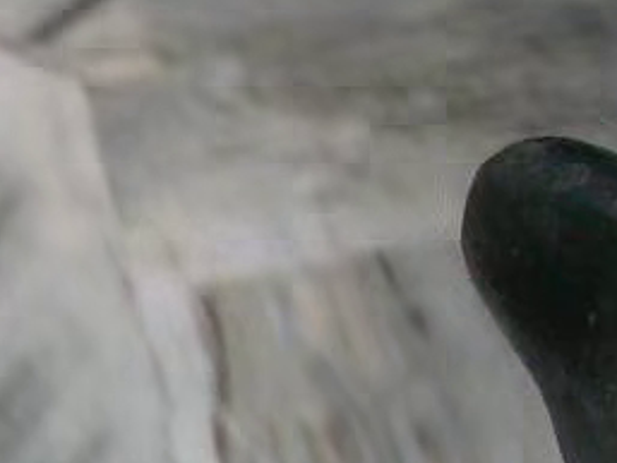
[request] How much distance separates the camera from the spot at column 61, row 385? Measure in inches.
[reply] Approx. 36.8 inches
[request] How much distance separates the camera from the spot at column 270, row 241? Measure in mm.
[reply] Approx. 1062 millimetres
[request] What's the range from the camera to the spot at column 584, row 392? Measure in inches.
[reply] Approx. 3.6 inches
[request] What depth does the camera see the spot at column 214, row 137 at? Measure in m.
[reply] Approx. 1.155 metres
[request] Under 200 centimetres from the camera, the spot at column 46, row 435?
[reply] Yep
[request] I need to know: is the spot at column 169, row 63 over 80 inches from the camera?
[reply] Nope
